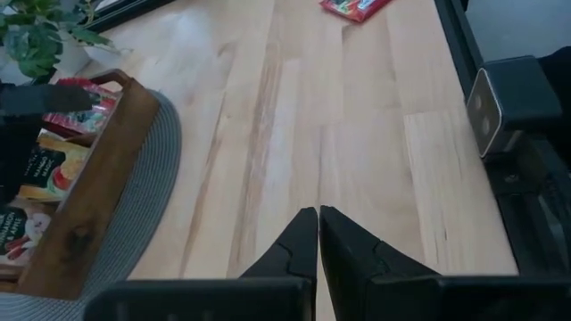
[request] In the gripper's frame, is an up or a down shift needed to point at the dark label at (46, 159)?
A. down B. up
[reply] A
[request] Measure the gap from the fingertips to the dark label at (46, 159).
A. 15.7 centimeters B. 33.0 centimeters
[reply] B
